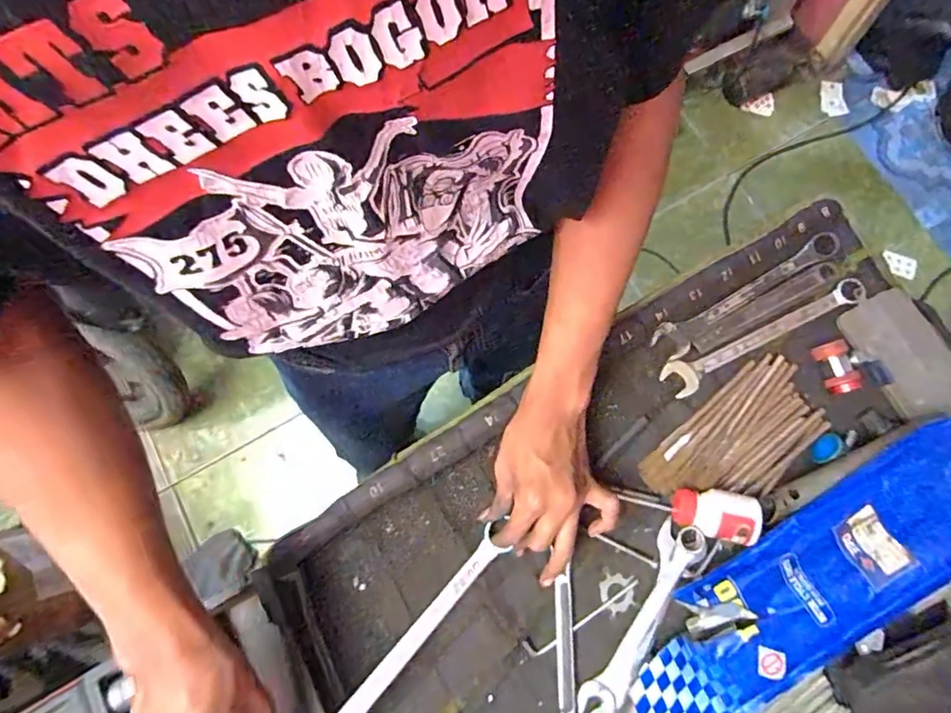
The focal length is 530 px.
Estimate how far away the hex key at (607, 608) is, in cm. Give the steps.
Opposite edges: (526, 652), (634, 592)
Real span across the line of sight ≈ 10.9 cm
Span in the image = √((634 − 526)² + (652 − 592)²) = 124 px
Distance from the camera = focal length × real span ÷ span in the image = 530 × 10.9 ÷ 124 = 46.6 cm
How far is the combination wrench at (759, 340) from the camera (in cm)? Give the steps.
Opposite edges: (661, 381), (862, 282)
Real span across the line of sight ≈ 22.4 cm
Span in the image = √((862 − 661)² + (381 − 282)²) = 224 px
Distance from the camera = focal length × real span ÷ span in the image = 530 × 22.4 ÷ 224 = 53.0 cm
